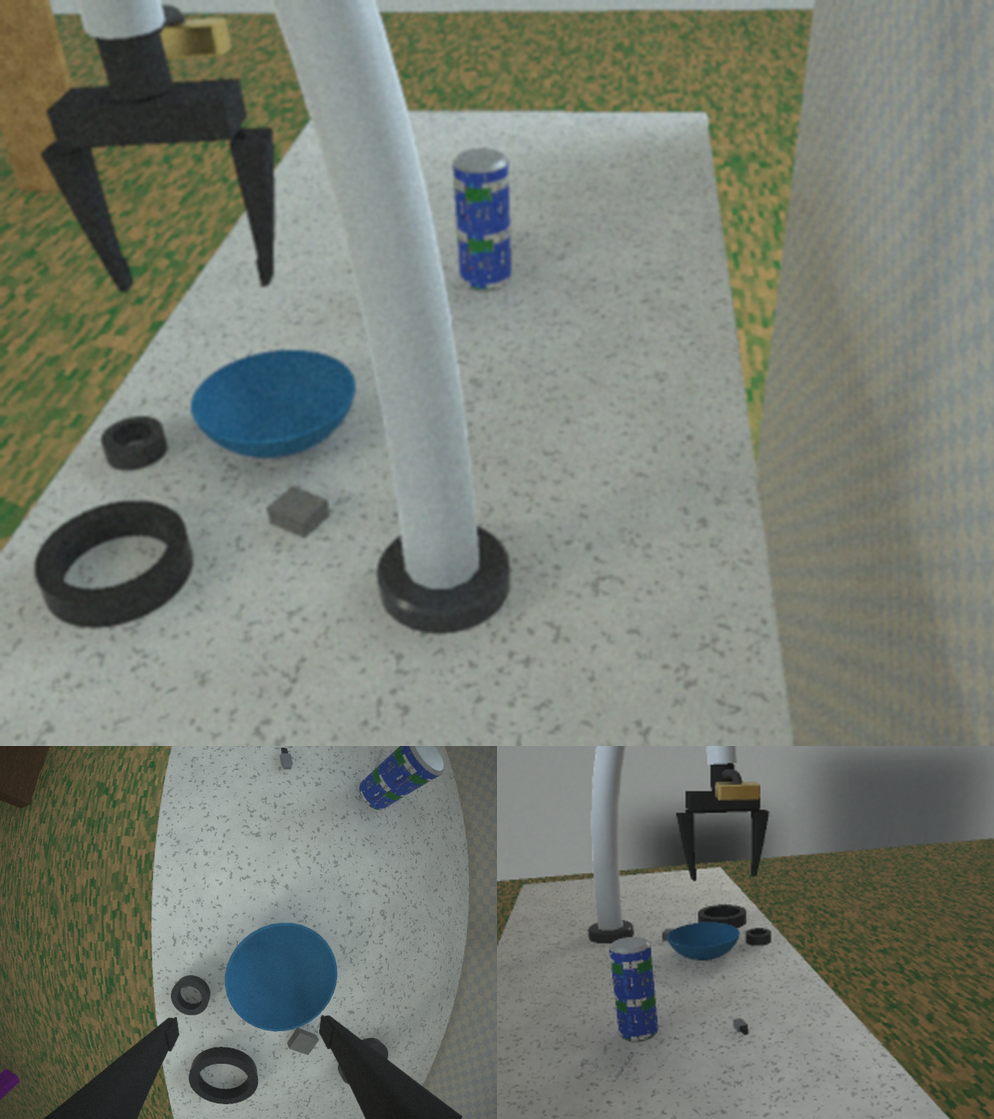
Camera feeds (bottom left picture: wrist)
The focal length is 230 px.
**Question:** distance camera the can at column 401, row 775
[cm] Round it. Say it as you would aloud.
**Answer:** eighteen centimetres

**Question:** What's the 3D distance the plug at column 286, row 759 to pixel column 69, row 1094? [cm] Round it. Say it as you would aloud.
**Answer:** two hundred fifty-seven centimetres

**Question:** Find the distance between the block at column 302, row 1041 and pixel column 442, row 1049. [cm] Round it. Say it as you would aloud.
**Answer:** fifty centimetres

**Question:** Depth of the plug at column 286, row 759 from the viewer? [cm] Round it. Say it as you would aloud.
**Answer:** twenty-five centimetres

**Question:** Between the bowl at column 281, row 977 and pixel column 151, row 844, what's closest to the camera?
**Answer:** the bowl at column 281, row 977

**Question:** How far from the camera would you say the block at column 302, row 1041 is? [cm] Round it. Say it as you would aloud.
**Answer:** twenty-nine centimetres

